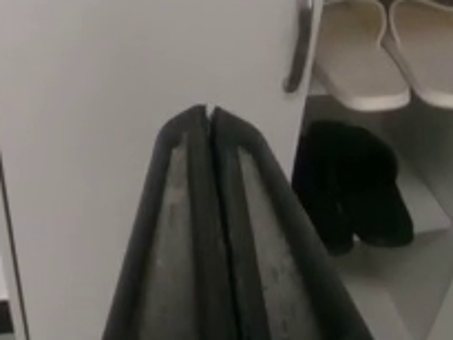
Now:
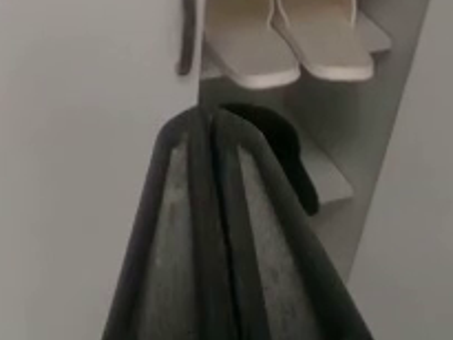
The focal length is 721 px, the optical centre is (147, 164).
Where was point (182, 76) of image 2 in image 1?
[289, 92]
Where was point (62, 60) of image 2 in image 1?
[169, 68]
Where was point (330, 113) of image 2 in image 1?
[436, 142]
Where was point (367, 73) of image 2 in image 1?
out of view
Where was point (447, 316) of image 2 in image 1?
out of view
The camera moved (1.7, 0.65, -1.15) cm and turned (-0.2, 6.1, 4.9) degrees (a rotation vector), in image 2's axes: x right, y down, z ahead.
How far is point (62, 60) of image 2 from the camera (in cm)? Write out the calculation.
In image 1: (169, 68)
Lens distortion: small
Corrected for the turn = (169, 68) rotated by (0.2, -6.1, -4.9) degrees = (84, 67)
Parallax in x = 84 − 62 = 22 px
Pixels from centre = 84 − 147 = -63 px
Depth = (focal length × move right − pixels from centre × move ahead) ÷ parallax = (721 × 1.7 − (-63) × (-1.15)) ÷ 22 = (1225.7 − 72.45) ÷ 22 = 1153.25 ÷ 22 = 52.4 cm
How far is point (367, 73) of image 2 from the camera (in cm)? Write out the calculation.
In image 1: out of view, so can't triangulate
Depth ≈ 64.9 cm
